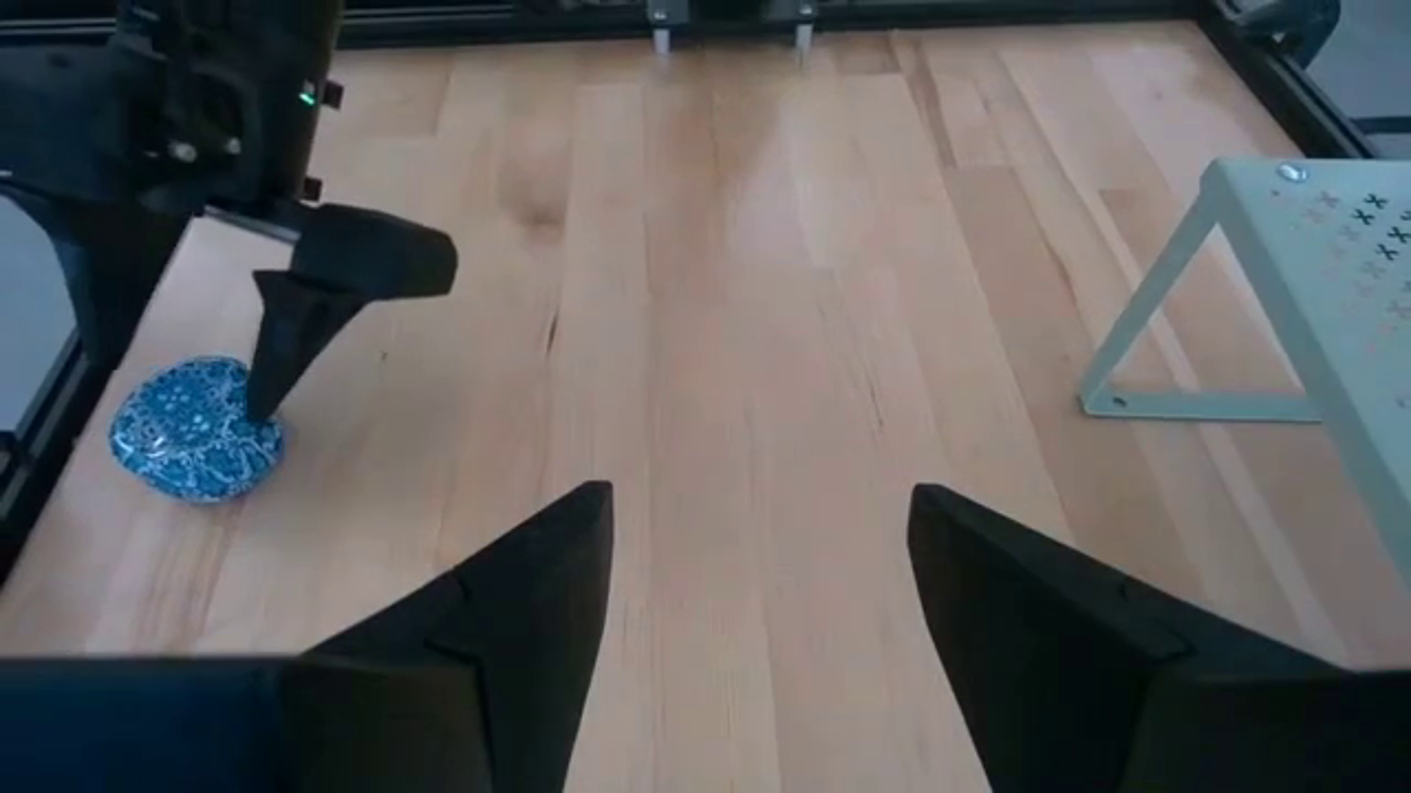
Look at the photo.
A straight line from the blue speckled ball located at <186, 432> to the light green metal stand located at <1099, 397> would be 0.421 m long.
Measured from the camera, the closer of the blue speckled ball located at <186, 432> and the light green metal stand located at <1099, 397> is the blue speckled ball.
